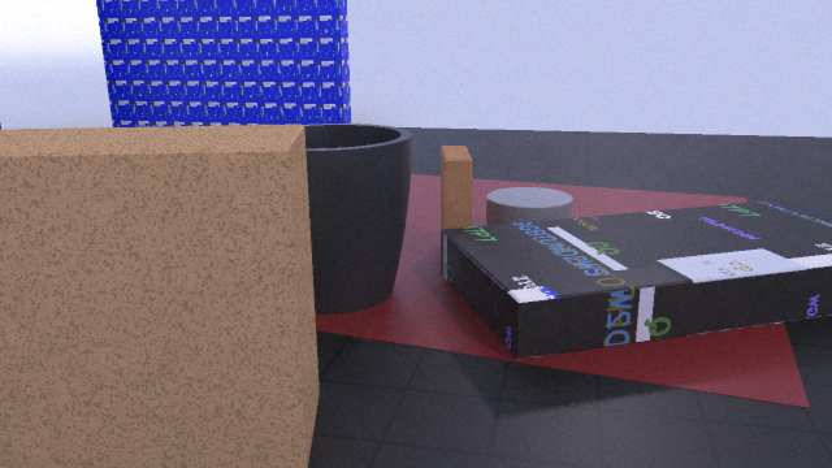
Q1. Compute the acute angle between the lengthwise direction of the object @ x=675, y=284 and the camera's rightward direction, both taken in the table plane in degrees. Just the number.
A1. 15

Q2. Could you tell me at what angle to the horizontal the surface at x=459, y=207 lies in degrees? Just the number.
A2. 90

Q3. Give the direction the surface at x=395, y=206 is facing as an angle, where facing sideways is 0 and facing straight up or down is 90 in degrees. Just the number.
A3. 6

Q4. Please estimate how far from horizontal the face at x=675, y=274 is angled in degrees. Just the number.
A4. 1

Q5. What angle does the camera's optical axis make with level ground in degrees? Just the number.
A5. 17

